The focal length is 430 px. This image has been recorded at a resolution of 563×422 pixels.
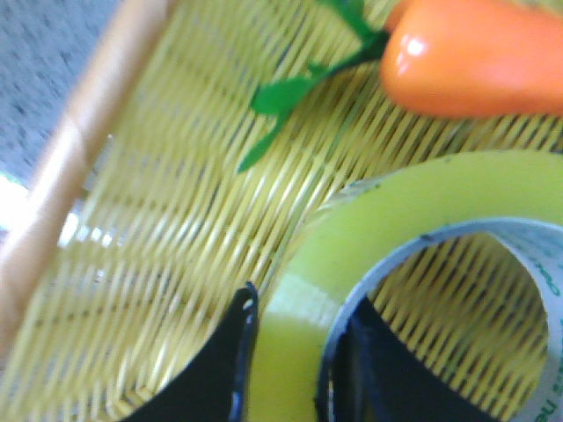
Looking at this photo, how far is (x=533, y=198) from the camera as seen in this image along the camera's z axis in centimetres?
8.8

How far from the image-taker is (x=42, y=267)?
0.124m

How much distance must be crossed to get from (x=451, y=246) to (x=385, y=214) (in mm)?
118

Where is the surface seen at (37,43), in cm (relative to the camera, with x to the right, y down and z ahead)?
(-10.3, -6.6, 18.1)

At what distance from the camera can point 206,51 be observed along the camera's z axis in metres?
0.140

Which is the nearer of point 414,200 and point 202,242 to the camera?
point 414,200

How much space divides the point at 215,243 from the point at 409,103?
95 mm

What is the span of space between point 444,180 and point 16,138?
0.570 feet

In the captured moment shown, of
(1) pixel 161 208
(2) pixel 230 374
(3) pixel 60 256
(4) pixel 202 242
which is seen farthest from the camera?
(4) pixel 202 242

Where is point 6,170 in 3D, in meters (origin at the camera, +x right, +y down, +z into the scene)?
(-0.116, -0.013, 0.181)

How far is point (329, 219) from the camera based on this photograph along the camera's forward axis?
0.287 feet

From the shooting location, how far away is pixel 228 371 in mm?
79

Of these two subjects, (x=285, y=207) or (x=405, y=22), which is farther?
(x=285, y=207)

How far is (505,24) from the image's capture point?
0.480 feet

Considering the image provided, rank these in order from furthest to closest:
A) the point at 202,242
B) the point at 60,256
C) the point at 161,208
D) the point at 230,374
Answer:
1. the point at 202,242
2. the point at 161,208
3. the point at 60,256
4. the point at 230,374

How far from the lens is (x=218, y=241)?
0.589 ft

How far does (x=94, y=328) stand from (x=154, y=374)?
38 mm

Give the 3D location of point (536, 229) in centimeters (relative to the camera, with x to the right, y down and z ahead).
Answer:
(5.5, 0.6, 9.5)

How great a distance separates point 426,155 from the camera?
0.188 meters

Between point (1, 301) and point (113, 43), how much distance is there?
7.7 centimetres

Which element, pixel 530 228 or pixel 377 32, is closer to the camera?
pixel 530 228

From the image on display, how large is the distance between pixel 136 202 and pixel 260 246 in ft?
0.188

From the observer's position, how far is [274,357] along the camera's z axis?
86mm
